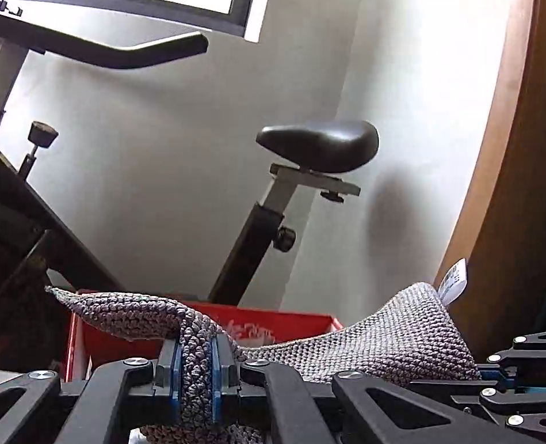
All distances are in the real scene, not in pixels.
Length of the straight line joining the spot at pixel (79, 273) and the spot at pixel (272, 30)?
76 centimeters.
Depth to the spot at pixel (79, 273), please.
78 centimeters.
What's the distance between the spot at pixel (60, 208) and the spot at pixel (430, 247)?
87 centimeters.
